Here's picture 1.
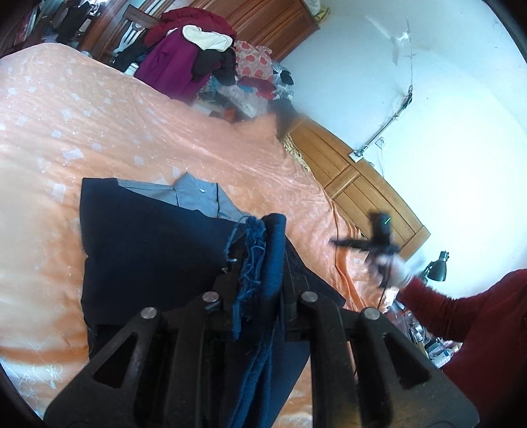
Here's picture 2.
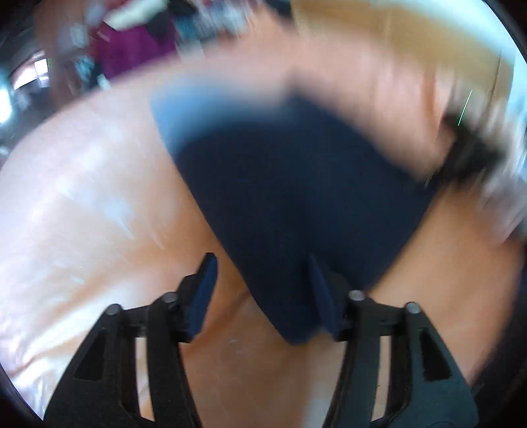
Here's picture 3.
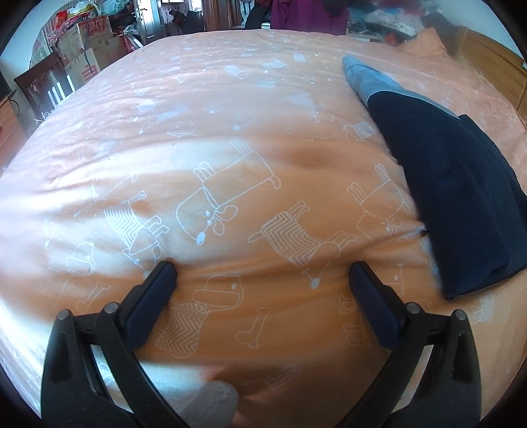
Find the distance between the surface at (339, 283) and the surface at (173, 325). 0.090 m
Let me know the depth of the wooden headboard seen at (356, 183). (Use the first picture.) 1.251 m
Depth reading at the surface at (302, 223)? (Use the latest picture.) 0.112 m
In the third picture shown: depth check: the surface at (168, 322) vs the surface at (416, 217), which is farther The surface at (416, 217)
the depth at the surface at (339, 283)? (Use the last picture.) 0.099 m
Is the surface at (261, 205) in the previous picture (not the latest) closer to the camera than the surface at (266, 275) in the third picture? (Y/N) N
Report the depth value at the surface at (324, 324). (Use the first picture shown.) 0.060 m
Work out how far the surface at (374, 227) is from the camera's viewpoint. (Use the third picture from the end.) 0.442 m
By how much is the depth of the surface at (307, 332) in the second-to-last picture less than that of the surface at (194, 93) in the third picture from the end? 0.827 m
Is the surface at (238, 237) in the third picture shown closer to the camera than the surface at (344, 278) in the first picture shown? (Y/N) Y
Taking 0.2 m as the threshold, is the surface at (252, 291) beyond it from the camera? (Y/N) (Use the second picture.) N
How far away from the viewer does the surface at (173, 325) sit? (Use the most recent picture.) 0.084 m
